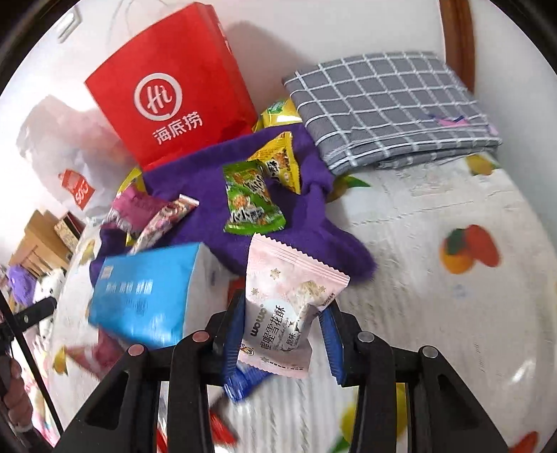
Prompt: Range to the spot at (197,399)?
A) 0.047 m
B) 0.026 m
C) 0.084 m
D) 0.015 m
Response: A) 0.047 m

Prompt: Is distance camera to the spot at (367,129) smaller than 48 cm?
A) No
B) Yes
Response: B) Yes

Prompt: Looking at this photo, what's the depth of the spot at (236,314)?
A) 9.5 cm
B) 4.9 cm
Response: A) 9.5 cm

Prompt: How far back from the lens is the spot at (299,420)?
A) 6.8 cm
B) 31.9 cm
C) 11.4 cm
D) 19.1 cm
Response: C) 11.4 cm

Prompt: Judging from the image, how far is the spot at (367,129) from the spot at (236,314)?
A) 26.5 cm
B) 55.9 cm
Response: A) 26.5 cm

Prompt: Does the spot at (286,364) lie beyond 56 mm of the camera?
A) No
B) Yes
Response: B) Yes

